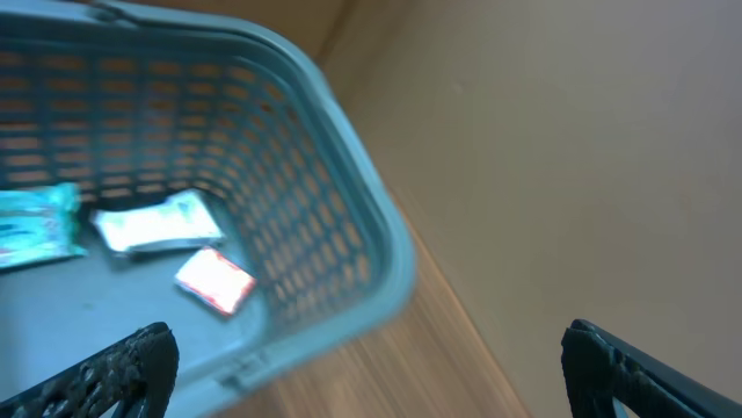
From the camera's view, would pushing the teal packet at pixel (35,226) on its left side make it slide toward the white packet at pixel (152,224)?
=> yes
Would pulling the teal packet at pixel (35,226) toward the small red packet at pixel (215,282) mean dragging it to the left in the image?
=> no
